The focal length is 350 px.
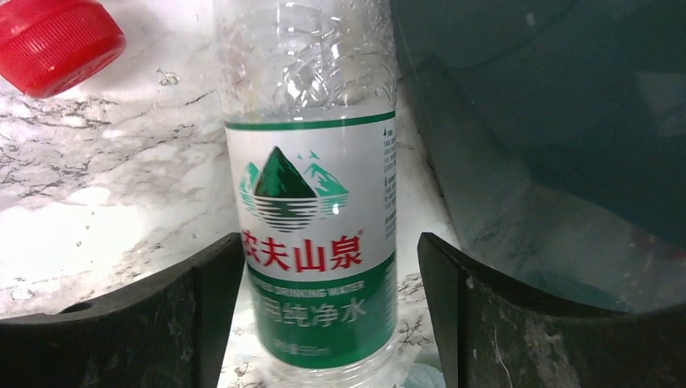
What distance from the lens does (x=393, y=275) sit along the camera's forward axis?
0.136 m

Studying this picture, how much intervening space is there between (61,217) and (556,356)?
6.51 inches

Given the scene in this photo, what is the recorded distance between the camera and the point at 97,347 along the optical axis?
61 mm

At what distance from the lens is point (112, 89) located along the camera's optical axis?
13.1cm

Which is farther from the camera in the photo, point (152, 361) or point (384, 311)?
point (384, 311)

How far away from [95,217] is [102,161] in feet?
0.077

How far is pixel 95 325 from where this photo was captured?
0.061 meters

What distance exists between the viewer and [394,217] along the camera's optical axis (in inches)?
5.06

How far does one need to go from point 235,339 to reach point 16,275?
3.71 inches

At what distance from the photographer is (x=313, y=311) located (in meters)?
0.119

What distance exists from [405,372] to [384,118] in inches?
7.76

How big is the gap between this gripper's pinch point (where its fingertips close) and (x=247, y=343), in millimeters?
81

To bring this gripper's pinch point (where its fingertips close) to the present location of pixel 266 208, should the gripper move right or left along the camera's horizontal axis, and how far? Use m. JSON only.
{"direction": "left", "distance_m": 0.018}

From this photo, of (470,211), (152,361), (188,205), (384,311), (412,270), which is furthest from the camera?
(412,270)

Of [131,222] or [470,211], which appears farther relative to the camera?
[470,211]

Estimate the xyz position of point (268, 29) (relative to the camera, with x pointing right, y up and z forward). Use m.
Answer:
(-0.021, 0.046, 0.097)

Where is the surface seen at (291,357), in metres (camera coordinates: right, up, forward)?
(-0.020, -0.059, 0.128)

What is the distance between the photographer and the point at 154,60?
134 mm

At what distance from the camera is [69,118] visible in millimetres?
128

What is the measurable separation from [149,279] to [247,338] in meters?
0.101

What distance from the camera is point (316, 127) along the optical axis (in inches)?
4.00

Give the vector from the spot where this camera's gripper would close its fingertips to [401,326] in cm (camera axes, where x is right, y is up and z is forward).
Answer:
(4.3, -6.6, 7.8)

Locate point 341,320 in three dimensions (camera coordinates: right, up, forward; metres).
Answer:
(-0.001, -0.043, 0.121)

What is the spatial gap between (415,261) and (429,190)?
0.046 metres

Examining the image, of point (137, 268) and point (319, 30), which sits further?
point (137, 268)

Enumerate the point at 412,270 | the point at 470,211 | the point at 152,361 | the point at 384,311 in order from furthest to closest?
the point at 412,270 > the point at 470,211 > the point at 384,311 > the point at 152,361

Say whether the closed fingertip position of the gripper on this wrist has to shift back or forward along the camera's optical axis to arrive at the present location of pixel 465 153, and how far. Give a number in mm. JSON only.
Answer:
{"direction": "forward", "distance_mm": 20}
